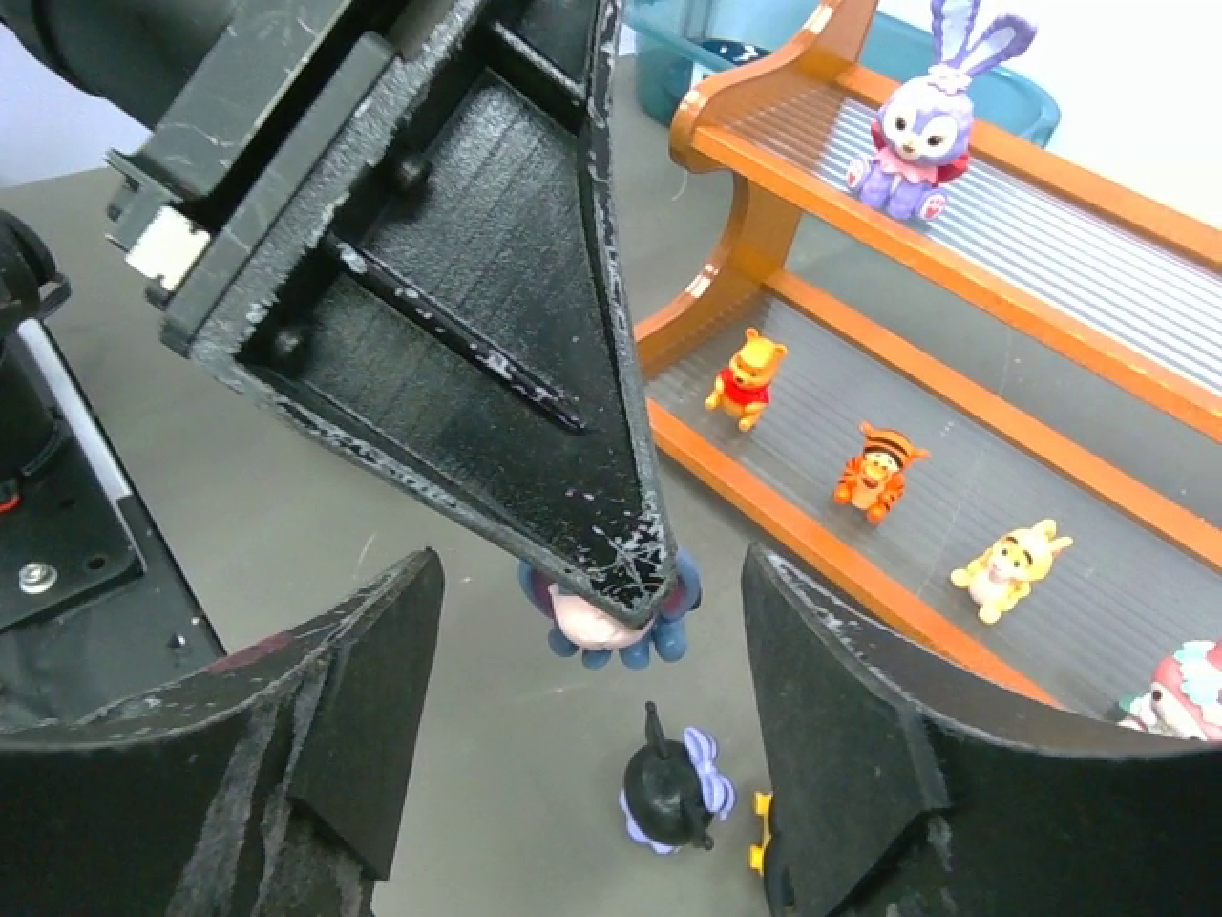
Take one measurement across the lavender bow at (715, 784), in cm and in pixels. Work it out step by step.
Physical size ≈ 3.0 cm
Endpoints: (696, 729), (726, 817)
Size in pixels = √((726 - 696)² + (817 - 729)²) = 93 px
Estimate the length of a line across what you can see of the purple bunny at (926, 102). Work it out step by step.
Physical size ≈ 3.2 cm
Endpoints: (897, 87), (972, 126)
Size in pixels = √((972 - 897)² + (126 - 87)²) = 85 px
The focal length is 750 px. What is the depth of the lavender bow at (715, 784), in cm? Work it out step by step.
Distance = focal length · physical size / size in pixels = 750 · 3.0 / 93 = 24.2 cm
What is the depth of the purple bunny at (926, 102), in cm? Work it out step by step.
Distance = focal length · physical size / size in pixels = 750 · 3.2 / 85 = 28.2 cm
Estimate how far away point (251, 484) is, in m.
0.373
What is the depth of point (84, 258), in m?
0.468
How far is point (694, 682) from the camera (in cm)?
33.5
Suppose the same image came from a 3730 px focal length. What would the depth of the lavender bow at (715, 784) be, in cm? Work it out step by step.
Distance = focal length · physical size / size in pixels = 3730 · 3.0 / 93 = 120.3 cm
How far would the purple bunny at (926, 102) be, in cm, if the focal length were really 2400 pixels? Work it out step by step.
Distance = focal length · physical size / size in pixels = 2400 · 3.2 / 85 = 90.4 cm
